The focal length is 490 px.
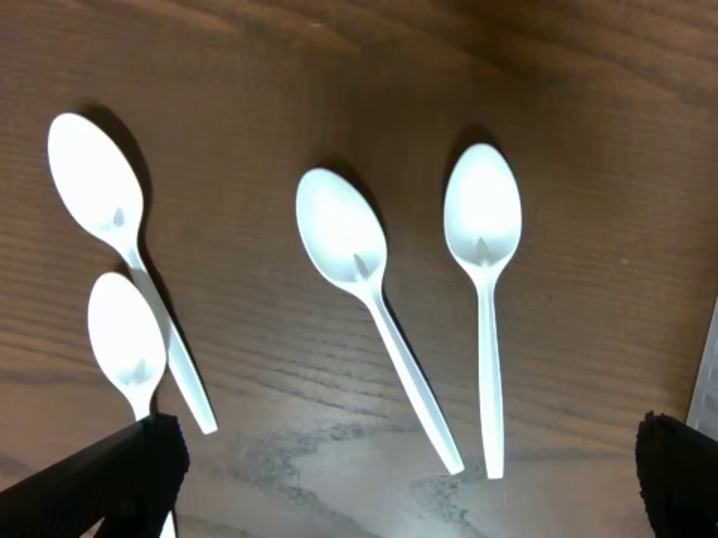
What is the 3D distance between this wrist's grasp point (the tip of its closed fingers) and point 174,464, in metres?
0.044

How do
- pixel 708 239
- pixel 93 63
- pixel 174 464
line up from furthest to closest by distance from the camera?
pixel 93 63 > pixel 708 239 > pixel 174 464

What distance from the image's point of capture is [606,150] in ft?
0.760

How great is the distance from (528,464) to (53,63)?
1.030 feet

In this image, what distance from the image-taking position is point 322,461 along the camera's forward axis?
253 mm

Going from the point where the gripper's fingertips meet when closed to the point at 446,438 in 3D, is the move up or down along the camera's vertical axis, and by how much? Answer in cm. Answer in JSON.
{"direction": "down", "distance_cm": 5.3}

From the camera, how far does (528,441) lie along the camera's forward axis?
24.3 cm

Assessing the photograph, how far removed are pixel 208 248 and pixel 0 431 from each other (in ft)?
0.476

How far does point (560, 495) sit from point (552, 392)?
5.5 cm

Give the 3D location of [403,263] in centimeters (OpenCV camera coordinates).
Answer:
(2.3, -0.3, 24.4)

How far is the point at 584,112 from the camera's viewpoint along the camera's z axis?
0.232m

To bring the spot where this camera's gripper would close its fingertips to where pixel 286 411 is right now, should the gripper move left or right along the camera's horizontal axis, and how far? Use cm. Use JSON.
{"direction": "left", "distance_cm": 4.5}

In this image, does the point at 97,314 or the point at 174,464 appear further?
the point at 97,314

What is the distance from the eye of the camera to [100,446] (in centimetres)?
8.0

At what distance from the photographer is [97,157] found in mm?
243

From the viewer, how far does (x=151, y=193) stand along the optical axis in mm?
253

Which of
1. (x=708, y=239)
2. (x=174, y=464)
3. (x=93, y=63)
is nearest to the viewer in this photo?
(x=174, y=464)

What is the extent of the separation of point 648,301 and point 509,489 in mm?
121

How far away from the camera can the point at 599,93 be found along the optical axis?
0.756ft

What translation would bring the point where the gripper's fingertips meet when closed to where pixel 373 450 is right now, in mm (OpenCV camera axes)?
(0, 60, 155)

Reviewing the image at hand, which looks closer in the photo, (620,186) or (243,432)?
(620,186)

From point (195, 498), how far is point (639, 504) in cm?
23.2

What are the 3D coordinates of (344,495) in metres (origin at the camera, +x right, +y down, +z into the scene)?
(-0.007, 0.118, 0.253)

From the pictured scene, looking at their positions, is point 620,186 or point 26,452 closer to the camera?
point 620,186

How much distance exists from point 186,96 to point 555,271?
204 millimetres

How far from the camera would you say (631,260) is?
23.3cm

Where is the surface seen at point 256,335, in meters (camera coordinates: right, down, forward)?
(-0.051, 0.034, 0.252)
